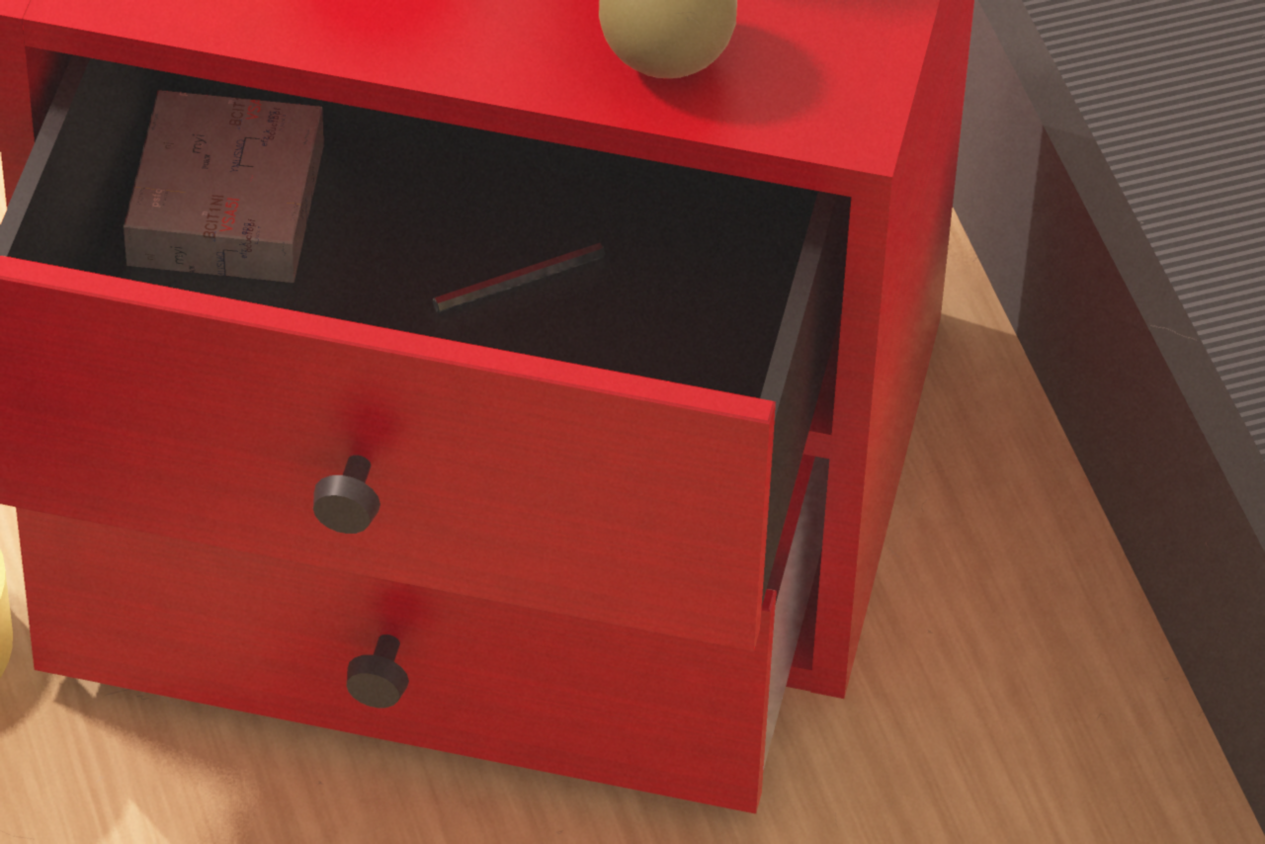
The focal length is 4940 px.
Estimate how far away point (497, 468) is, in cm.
200.3
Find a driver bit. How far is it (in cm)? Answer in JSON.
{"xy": [519, 277], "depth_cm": 217.8}
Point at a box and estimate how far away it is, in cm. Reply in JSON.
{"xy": [224, 186], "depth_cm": 218.1}
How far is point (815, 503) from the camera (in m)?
2.234
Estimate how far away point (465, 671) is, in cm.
217.7
